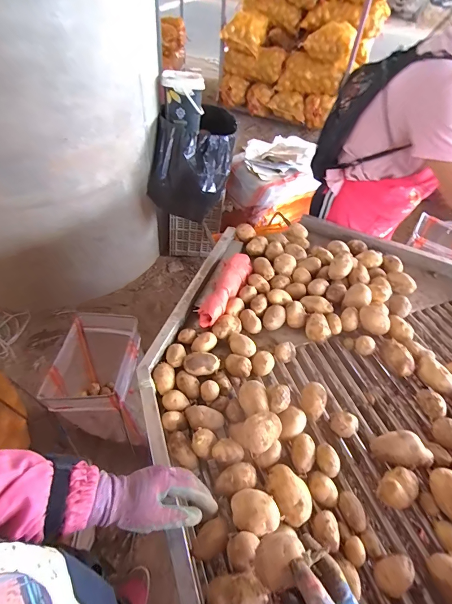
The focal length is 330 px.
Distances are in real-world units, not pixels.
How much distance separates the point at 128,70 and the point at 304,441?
4.482 feet

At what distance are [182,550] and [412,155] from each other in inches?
40.65

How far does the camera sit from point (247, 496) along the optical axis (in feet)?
1.766

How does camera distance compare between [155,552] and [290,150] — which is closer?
[155,552]

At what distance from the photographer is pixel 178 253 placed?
81.07 inches

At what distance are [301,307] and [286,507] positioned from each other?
0.439 meters

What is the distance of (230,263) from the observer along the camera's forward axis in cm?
91.7

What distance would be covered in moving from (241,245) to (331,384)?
50.9 centimetres

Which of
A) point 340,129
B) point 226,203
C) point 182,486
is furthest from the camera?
point 226,203

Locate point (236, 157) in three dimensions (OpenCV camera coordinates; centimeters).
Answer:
(6.3, -87.8, 194.2)

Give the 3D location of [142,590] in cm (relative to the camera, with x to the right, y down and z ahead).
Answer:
(-27.2, 93.1, 110.2)

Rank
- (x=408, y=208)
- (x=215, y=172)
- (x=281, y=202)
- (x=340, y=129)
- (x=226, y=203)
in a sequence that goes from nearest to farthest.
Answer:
(x=340, y=129)
(x=408, y=208)
(x=215, y=172)
(x=281, y=202)
(x=226, y=203)

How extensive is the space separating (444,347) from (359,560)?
0.552 meters

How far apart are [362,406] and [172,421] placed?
1.328 feet

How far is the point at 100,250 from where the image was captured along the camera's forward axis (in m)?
1.635

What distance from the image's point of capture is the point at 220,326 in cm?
78.0

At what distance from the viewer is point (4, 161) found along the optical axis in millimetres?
1112

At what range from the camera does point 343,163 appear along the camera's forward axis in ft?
3.360

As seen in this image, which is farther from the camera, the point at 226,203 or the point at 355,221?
the point at 226,203

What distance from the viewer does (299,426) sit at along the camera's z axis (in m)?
0.637

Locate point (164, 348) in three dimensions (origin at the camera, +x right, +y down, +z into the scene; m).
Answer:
(-0.139, 0.102, 0.739)

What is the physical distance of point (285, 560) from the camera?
0.424m

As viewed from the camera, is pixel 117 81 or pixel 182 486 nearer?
pixel 182 486
